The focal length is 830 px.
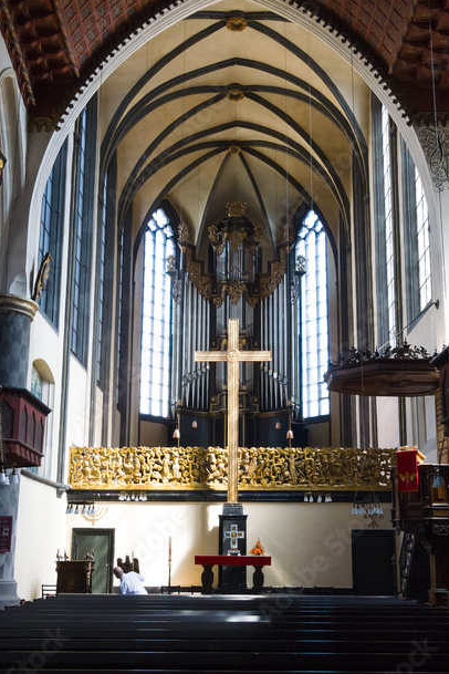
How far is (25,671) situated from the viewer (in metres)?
3.54

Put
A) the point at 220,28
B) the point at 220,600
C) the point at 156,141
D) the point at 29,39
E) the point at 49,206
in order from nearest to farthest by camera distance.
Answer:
the point at 220,600
the point at 29,39
the point at 49,206
the point at 220,28
the point at 156,141

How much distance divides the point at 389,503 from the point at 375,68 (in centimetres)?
883

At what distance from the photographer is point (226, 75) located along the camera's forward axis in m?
22.7

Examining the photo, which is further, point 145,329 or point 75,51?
point 145,329

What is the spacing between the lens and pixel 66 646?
14.0ft

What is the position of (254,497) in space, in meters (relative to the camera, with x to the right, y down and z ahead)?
(0.66, 3.48, 17.76)

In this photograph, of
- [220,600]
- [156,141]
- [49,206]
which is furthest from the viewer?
[156,141]

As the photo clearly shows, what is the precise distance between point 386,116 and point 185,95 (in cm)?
635

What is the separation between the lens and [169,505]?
17.8 metres

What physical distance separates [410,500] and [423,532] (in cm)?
64

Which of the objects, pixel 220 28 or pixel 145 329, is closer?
pixel 220 28

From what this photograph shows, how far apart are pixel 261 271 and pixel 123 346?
5.94 metres

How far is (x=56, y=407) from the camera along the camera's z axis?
16.6 metres

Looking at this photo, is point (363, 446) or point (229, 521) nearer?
point (229, 521)

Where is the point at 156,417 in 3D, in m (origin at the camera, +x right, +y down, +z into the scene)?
(-2.11, 2.52, 25.60)

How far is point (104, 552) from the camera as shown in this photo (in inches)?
684

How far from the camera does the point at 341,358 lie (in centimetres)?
1409

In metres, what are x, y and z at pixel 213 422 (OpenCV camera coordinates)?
(-0.33, 2.71, 26.13)

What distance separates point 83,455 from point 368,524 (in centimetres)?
629

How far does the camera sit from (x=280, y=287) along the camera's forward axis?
27.2 meters

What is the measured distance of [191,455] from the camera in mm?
18140

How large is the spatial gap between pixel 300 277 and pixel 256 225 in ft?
10.4
